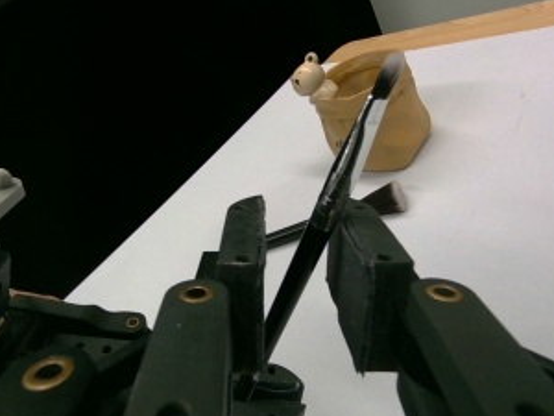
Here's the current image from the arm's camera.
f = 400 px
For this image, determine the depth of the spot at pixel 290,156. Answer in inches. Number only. 17.3
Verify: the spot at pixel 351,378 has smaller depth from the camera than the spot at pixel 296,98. yes
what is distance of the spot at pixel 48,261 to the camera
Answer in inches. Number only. 40.6
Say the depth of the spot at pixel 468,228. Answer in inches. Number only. 9.9
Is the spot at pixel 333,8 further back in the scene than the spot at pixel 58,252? yes
